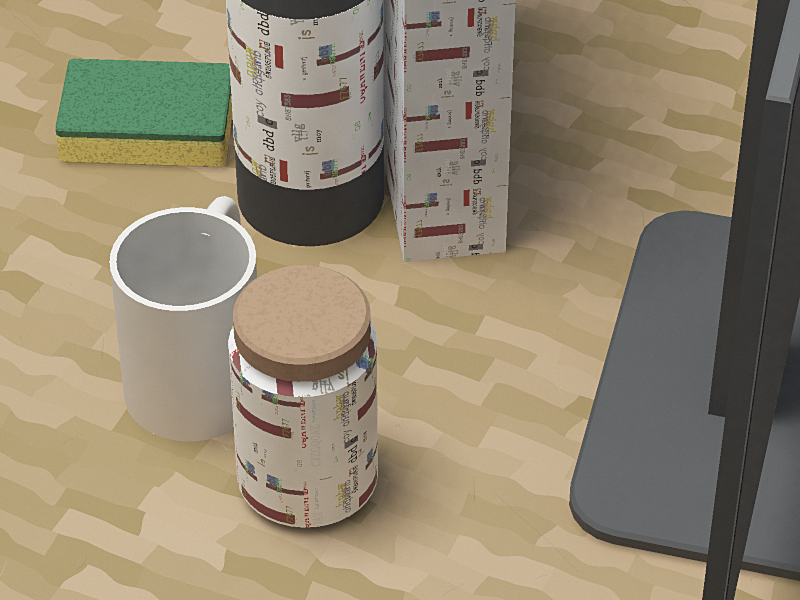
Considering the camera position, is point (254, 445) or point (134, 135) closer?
point (254, 445)

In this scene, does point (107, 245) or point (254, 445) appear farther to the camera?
point (107, 245)

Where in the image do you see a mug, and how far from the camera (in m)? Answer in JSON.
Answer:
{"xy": [180, 340], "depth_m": 1.268}

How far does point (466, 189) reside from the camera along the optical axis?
4.496 feet

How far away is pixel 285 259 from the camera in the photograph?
1.40 meters

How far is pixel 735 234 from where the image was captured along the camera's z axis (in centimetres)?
123.0

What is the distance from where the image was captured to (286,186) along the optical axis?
4.532ft

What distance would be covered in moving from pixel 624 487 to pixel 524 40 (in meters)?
0.33

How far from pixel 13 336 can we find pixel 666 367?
0.32 metres

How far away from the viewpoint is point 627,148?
1.46 meters

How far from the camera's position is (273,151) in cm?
136.7

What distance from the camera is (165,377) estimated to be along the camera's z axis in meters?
1.29

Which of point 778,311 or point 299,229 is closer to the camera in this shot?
point 778,311

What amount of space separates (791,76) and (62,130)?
0.64m

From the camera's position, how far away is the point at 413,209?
4.511 feet

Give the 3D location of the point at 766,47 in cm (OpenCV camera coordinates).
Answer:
(15.2, -10.5, 115.1)

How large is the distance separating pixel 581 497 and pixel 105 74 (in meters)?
0.37

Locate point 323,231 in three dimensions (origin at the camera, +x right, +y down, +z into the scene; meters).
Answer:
(-0.039, -0.035, 1.403)
